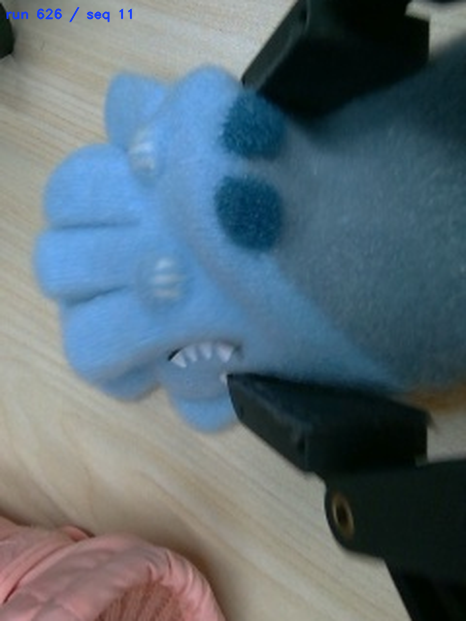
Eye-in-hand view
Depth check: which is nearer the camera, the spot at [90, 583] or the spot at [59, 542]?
the spot at [90, 583]
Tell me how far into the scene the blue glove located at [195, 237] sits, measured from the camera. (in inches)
3.1 in
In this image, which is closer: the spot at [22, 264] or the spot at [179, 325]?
the spot at [179, 325]
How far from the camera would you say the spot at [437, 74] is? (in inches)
2.5 in
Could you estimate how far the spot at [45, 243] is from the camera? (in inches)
4.0 in
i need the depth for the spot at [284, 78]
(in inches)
2.9 in
